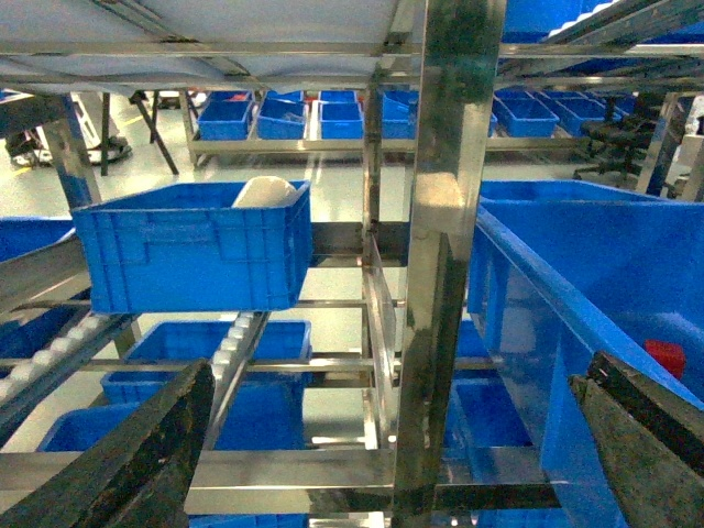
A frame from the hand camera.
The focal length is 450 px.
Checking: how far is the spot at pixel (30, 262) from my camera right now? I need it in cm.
approx. 84.9 centimeters
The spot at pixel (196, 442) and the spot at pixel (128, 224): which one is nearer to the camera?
the spot at pixel (196, 442)
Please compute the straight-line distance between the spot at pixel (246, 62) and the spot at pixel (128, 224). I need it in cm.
approx. 28.4 centimeters
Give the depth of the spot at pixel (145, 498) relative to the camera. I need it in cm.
approx. 7.3 centimeters
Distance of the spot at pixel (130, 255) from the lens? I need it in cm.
approx. 64.7 centimeters
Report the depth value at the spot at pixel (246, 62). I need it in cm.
approx. 54.1 centimeters
